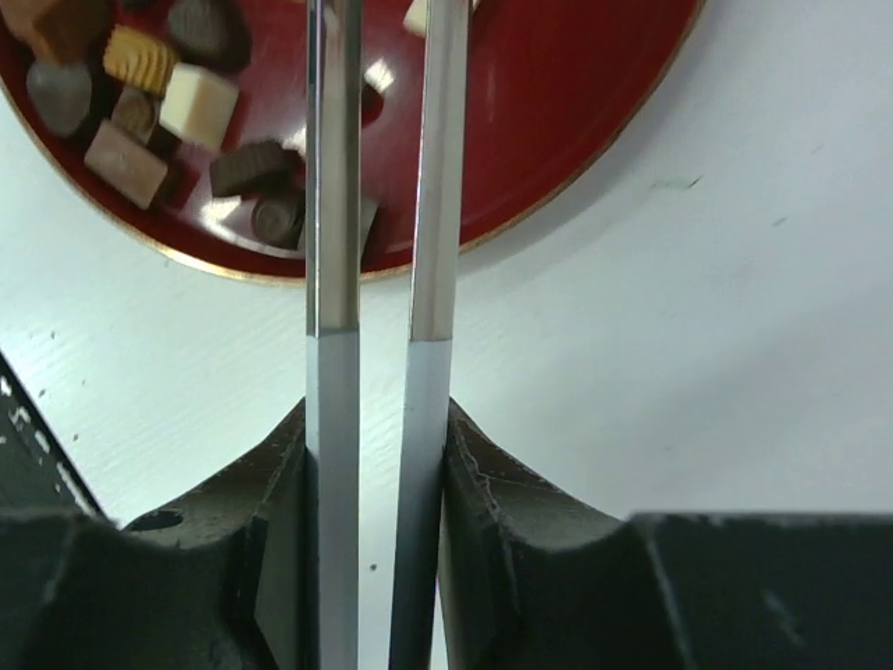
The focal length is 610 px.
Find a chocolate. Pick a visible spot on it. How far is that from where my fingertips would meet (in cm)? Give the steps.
Where the fingertips would meet: at (377, 405), depth: about 15.0 cm
Chocolate: at (122, 161), depth: about 25.6 cm
Ahead = object depth - fingertip depth = 25.6 - 15.0 = 10.6 cm
Right of the fingertips: about -11.0 cm
Down from the fingertips: about -9.2 cm
Distance = sqrt(ahead^2 + right^2 + down^2) = sqrt(10.6^2 + (-11.0)^2 + (-9.2)^2) = 17.8 cm
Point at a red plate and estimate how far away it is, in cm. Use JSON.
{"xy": [569, 56], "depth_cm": 23.0}
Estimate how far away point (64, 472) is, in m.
0.31
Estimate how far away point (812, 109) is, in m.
0.22
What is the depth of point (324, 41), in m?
0.10
